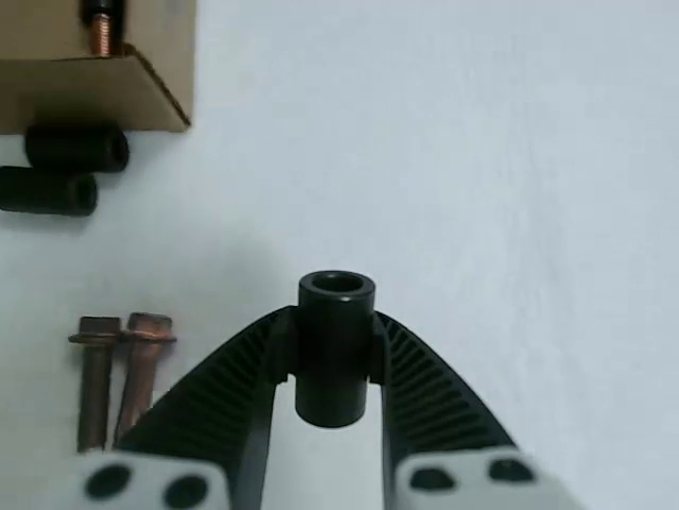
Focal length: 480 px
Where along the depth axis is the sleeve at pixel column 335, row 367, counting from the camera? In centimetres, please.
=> 12.7 cm
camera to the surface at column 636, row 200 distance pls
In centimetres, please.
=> 19.6 cm
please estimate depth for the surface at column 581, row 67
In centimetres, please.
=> 20.8 cm
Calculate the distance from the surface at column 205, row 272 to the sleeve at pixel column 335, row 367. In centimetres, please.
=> 8.7 cm
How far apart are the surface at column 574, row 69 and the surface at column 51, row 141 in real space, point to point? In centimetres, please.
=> 21.6 cm
